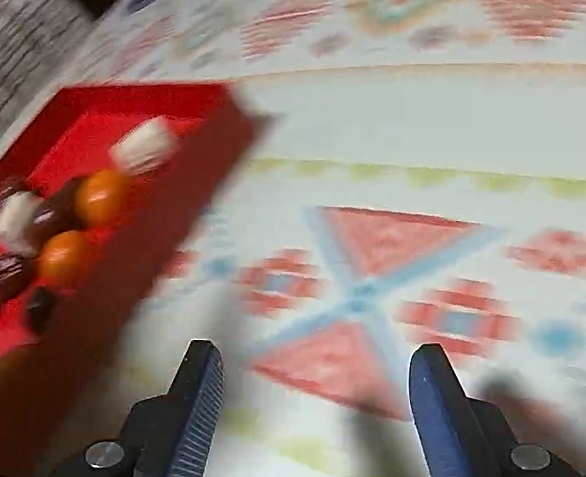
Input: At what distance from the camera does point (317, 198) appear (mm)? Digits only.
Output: 238
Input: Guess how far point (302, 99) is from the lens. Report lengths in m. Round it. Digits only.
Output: 0.29
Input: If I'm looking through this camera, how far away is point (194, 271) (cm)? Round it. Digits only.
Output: 25
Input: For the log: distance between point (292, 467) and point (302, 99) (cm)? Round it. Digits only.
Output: 20
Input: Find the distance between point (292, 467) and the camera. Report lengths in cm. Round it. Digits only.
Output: 17
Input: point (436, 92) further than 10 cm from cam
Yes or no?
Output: yes
